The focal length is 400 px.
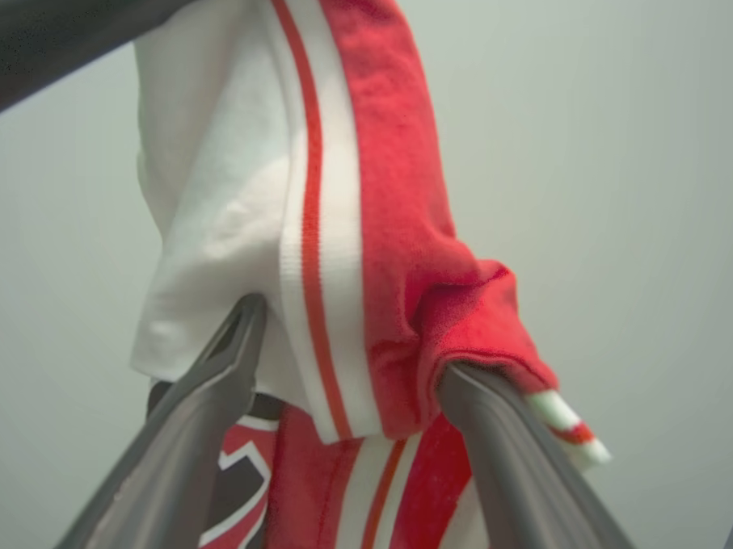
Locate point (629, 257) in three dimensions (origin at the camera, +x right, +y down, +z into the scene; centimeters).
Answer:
(36.0, -2.2, 56.6)

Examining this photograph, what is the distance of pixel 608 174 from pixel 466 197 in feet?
0.606

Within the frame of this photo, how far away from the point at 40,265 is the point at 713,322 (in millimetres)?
896

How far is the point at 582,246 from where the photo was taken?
585 mm

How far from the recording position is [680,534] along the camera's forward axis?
0.566 meters

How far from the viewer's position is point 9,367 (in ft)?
1.603

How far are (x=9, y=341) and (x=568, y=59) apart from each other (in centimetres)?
84.8

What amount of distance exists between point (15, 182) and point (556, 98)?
0.723 m

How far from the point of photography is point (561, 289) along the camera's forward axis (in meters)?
0.602

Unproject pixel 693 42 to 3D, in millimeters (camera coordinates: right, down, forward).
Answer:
(393, -279, 503)

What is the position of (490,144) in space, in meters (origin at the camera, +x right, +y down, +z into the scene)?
(0.179, -0.188, 0.600)

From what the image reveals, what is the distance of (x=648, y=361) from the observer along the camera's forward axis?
1.868 feet

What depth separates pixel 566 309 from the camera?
602mm

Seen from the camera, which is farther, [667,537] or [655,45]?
[667,537]

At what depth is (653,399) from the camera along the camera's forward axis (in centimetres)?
57.0

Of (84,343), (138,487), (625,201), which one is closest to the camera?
(138,487)

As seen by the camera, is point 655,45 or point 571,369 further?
point 571,369

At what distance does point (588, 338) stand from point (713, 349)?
0.147 meters

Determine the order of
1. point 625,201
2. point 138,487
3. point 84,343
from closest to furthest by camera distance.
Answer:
point 138,487 → point 84,343 → point 625,201

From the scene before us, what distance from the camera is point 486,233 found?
0.628 m

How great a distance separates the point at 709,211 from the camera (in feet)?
1.725

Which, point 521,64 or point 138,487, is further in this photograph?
point 521,64

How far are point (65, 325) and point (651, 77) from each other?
83.4 cm
